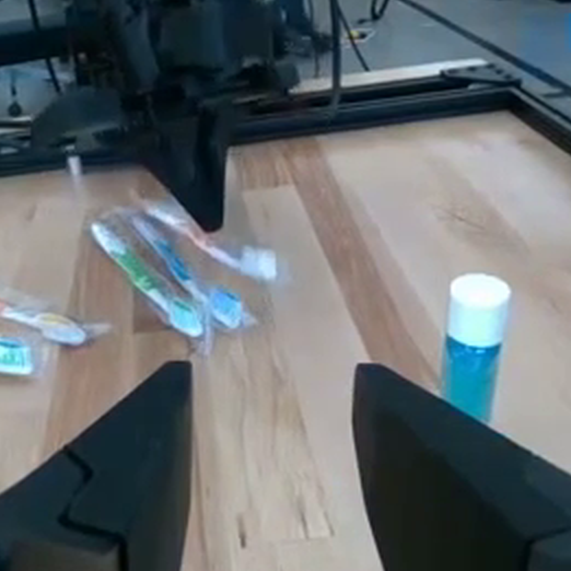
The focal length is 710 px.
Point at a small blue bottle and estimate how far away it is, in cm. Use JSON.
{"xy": [480, 292], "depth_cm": 27.2}
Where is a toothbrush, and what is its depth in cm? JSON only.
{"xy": [62, 331], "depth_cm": 43.8}
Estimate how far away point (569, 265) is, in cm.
44.2
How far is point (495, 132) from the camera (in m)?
0.64
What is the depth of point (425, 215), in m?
0.52
